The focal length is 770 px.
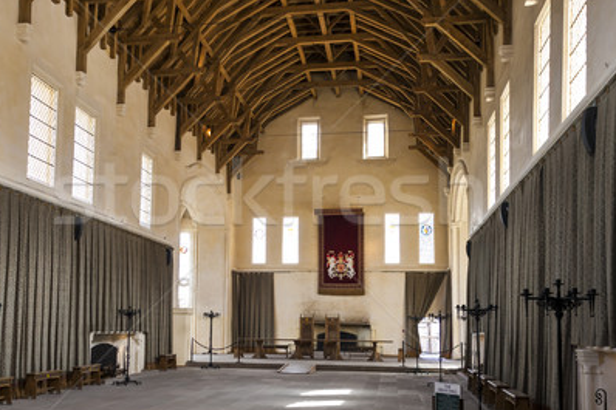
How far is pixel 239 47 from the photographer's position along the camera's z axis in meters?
23.6

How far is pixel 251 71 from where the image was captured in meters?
24.7

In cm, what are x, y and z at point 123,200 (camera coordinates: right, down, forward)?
(-456, -11, 1874)

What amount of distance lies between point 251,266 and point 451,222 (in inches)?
308

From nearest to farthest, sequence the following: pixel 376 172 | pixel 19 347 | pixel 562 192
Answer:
pixel 562 192 → pixel 19 347 → pixel 376 172

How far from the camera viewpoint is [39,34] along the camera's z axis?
1409 cm

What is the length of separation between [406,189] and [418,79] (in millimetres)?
6797

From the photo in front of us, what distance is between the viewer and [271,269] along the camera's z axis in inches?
1161

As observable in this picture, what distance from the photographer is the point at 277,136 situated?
2999 centimetres

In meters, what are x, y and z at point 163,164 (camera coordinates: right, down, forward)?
(-4.19, -1.16, 22.05)

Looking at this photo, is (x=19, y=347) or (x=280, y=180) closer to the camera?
(x=19, y=347)

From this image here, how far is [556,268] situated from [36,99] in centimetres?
981

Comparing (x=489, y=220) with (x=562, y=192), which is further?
(x=489, y=220)

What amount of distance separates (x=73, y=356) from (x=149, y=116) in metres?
7.51

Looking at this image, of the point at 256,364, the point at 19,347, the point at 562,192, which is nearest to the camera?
the point at 562,192

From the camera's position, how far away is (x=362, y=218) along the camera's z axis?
95.7 ft

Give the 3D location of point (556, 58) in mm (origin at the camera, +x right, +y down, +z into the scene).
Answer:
(3368, -2000, 10616)

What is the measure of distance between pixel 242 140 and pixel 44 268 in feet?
44.3

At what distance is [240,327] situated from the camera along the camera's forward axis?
1150 inches

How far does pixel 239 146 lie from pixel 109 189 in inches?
380

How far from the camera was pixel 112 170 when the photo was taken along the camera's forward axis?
17.9 metres

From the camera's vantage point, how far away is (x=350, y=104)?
2959cm

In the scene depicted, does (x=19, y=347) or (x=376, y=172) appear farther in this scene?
(x=376, y=172)
